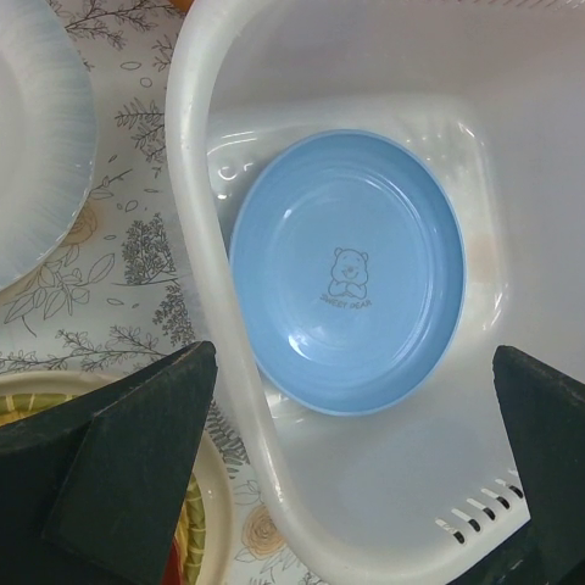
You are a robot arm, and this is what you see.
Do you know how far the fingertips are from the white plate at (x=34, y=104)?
8.5 in
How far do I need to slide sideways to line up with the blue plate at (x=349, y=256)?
left by 0.2 in
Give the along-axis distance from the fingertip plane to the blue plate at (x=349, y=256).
6.6 in
